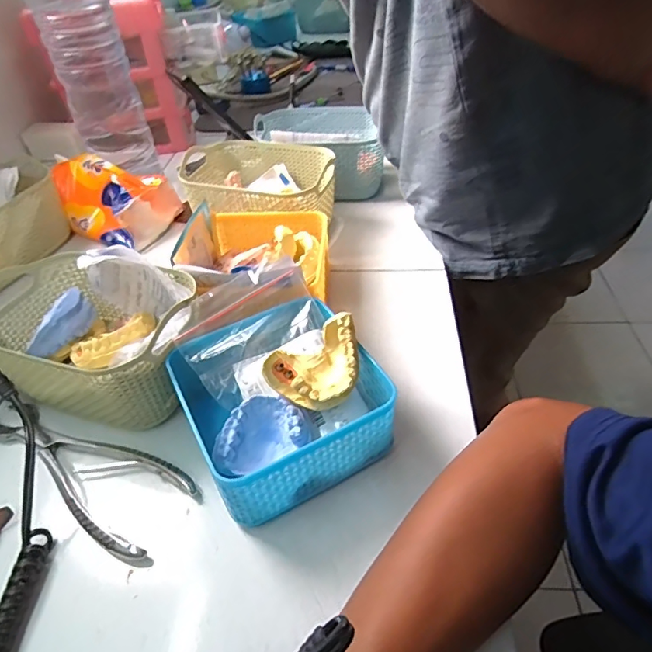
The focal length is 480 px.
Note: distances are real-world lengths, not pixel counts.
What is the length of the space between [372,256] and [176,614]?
15.22 inches

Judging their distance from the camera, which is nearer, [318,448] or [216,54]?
[318,448]

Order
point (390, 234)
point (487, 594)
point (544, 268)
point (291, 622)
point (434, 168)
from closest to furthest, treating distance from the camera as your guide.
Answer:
point (487, 594)
point (291, 622)
point (434, 168)
point (544, 268)
point (390, 234)

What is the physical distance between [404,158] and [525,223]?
139 mm

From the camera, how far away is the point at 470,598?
23.8cm

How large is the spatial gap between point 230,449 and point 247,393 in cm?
4.6

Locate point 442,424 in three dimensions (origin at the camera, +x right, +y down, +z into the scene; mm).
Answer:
(90, 76, 374)

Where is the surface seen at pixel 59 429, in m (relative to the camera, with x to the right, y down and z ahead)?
(-0.214, 0.083, 0.386)

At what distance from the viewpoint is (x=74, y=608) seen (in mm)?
293

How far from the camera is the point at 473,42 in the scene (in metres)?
0.359

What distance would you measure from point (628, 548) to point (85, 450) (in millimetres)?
359

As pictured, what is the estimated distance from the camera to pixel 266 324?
0.368 meters

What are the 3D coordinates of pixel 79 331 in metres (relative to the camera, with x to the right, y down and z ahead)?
(-0.209, 0.005, 0.408)

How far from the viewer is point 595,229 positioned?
18.81 inches

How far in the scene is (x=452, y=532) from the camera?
0.250 m

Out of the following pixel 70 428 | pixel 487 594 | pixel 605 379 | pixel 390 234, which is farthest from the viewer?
pixel 605 379

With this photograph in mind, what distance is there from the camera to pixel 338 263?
0.539m

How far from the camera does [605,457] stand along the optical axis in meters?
0.255

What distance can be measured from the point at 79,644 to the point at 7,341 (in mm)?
246

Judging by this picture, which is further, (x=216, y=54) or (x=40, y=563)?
(x=216, y=54)

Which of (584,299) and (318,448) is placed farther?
(584,299)

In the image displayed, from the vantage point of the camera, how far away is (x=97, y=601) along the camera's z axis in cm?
29.5

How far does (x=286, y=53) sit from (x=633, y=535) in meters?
1.209
